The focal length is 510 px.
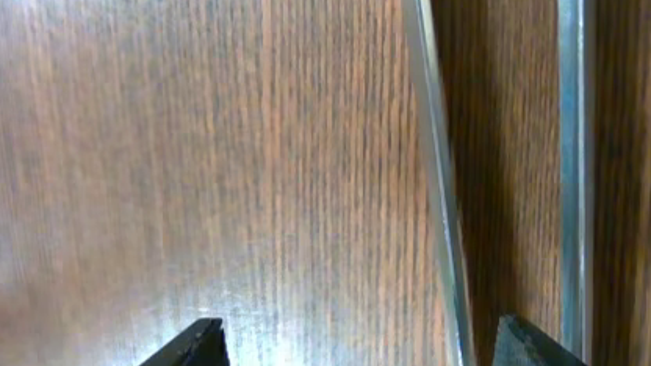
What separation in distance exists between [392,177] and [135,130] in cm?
7.5

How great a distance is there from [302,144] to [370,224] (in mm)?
26

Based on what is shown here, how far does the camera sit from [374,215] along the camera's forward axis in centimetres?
12.3

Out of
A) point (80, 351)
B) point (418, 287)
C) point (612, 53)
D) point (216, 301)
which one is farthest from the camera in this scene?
point (80, 351)

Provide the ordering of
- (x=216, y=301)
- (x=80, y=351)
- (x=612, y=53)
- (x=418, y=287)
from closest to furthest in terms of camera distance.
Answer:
(x=612, y=53) → (x=418, y=287) → (x=216, y=301) → (x=80, y=351)

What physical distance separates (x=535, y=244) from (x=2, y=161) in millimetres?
162

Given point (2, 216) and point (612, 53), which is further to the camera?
point (2, 216)

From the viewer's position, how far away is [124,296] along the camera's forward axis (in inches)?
6.17

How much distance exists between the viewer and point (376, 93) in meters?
0.118

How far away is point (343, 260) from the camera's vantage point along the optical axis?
0.420 ft

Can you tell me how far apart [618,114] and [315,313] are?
0.086 metres

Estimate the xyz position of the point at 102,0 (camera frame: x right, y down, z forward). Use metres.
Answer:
(-0.062, -0.051, 0.144)

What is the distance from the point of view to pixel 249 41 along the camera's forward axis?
12.9cm

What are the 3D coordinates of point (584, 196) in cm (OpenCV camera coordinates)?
(5.5, 0.3, 10.3)

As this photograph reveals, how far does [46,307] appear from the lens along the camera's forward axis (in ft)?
0.562

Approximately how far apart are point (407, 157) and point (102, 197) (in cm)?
9.3

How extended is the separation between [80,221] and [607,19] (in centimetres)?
15.2

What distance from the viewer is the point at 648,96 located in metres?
0.098

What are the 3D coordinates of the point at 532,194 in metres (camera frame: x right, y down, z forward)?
(0.046, 0.003, 0.109)

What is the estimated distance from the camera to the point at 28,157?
0.164m

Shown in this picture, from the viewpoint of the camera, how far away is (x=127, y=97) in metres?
0.146

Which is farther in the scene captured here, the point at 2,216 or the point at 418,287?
the point at 2,216
